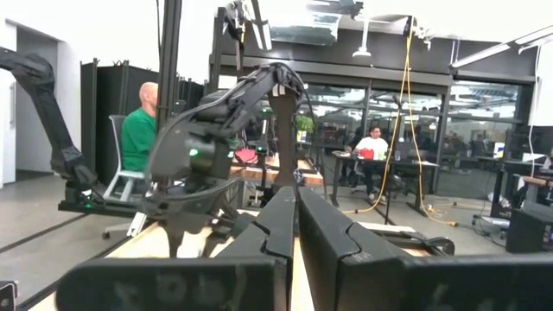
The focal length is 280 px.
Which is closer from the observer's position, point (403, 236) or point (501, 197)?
point (403, 236)

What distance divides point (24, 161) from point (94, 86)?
5.770ft

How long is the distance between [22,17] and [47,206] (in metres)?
2.304

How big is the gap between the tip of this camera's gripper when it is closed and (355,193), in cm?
424.2

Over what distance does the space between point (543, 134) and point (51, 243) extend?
5213 millimetres

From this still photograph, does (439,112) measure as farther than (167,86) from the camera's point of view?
Yes

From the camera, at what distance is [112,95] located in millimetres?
3015

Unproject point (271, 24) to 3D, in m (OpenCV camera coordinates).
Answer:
(-0.051, -1.620, 3.531)

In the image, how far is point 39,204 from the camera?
10.349 feet

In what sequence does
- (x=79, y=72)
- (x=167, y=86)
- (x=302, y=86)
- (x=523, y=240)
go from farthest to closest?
(x=79, y=72) > (x=523, y=240) > (x=167, y=86) > (x=302, y=86)

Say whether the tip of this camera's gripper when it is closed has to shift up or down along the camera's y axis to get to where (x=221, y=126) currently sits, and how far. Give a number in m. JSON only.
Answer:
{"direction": "up", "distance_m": 0.057}

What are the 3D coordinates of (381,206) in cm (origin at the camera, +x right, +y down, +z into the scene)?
(147.5, 75.1, 391.0)

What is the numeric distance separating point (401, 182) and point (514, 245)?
1.337 meters

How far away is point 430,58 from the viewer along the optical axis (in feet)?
13.371

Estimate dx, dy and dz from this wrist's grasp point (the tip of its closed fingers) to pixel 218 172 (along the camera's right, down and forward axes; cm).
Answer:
(-9.6, 1.0, 31.1)

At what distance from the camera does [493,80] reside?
13.508ft

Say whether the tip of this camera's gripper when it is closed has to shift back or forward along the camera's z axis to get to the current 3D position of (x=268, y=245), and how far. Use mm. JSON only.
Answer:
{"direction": "back", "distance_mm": 46}

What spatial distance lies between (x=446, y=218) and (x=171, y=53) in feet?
13.563

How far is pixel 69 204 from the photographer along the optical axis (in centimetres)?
79.0

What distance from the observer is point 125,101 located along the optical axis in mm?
2951

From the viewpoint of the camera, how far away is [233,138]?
0.426 metres

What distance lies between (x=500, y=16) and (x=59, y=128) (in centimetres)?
466.8

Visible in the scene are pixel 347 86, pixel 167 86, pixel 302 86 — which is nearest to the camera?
pixel 302 86

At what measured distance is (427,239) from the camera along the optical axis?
74.6 cm

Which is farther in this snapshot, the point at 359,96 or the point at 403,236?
the point at 359,96

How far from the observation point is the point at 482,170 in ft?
14.262

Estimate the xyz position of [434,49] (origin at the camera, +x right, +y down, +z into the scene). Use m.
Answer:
(2.307, -1.505, 4.054)
